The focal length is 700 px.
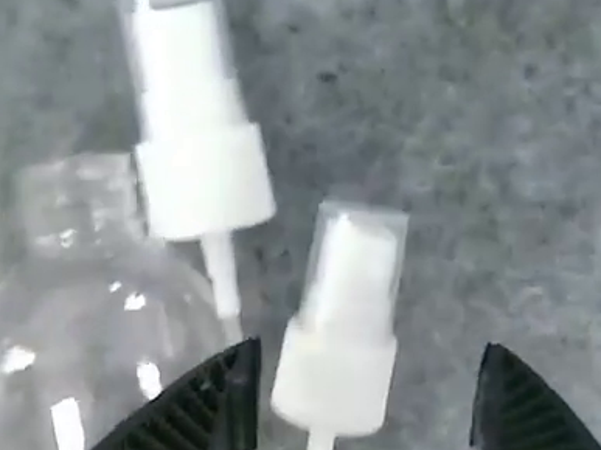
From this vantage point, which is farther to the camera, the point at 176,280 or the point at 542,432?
the point at 176,280

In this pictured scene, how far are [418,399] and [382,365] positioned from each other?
1.6 centimetres

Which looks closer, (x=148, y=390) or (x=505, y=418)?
(x=505, y=418)

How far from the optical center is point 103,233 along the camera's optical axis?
14.3 cm

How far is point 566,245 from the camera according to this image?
0.144m

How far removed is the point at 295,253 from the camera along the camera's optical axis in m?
0.144

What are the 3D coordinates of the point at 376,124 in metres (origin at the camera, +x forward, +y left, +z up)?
(0.139, -0.015, 0.020)

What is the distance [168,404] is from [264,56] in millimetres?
67

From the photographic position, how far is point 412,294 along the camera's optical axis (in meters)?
0.146

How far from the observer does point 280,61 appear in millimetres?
137

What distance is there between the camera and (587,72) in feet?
0.452

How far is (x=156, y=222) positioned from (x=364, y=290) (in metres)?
0.042

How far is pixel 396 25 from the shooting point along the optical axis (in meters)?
0.136

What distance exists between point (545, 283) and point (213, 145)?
0.075 m

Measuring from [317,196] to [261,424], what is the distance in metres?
0.052

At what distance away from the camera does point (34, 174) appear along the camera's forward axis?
14.0cm

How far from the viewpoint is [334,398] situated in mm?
140

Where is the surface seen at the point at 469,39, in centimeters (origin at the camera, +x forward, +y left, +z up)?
(13.6, -3.3, 3.6)

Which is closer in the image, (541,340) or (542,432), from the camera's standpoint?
(542,432)

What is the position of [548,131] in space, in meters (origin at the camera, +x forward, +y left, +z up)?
(0.140, -0.050, 0.019)

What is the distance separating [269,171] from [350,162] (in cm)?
1.6
